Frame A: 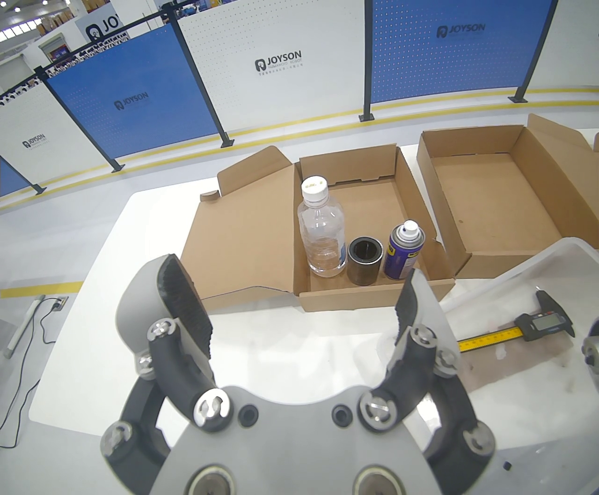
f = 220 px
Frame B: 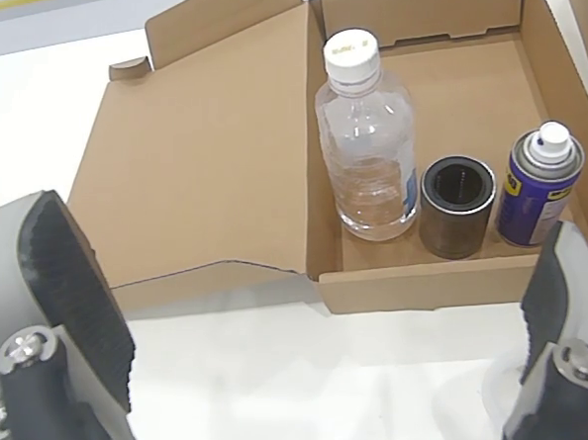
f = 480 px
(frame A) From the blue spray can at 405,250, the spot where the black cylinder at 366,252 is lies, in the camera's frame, 4.0 cm left, 0.2 cm down and 4.0 cm forward.
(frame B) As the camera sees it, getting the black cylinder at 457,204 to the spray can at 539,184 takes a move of 4.5 cm right, 1.3 cm up and 2.3 cm back.
